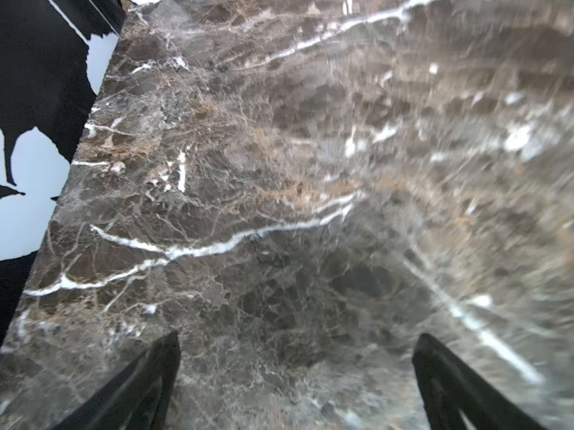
Prompt: Compute the norm of the vector from pixel 390,316 to pixel 171,144. Report lengths in m. Just the number.
Response: 0.230

Prompt: Which is the more faraway one, pixel 102,224 or pixel 367,317?
Response: pixel 102,224

Prompt: What distance separates pixel 459,369 from the camera? Report lengths in m. Just the number.
Response: 0.073

Prompt: Compared with pixel 390,316, is pixel 239,141 closer to the camera? Answer yes or no.
Response: No.

